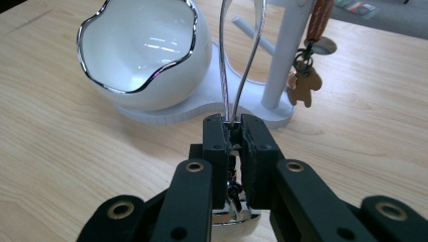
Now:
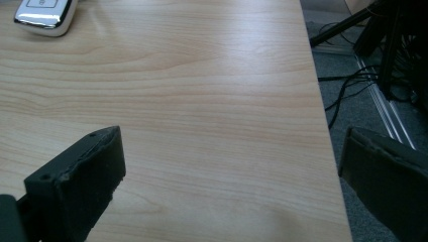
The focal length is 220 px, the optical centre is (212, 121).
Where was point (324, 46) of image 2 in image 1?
out of view
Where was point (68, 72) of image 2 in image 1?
out of view
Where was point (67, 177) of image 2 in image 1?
on the gripper
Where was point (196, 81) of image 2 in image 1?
out of view
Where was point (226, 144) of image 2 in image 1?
out of view
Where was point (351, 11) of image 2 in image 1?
out of view
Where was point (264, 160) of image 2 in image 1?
out of view
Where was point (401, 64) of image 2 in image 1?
out of view
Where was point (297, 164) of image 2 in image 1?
out of view
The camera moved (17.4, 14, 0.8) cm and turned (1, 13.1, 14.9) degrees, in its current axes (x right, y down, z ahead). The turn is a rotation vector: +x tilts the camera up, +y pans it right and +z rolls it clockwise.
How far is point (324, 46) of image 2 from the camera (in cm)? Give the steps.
In image 1: out of view, so can't triangulate
Estimated depth ≈ 129.4 cm
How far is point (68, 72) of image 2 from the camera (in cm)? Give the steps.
In image 1: out of view, so can't triangulate
Estimated depth ≈ 18.4 cm
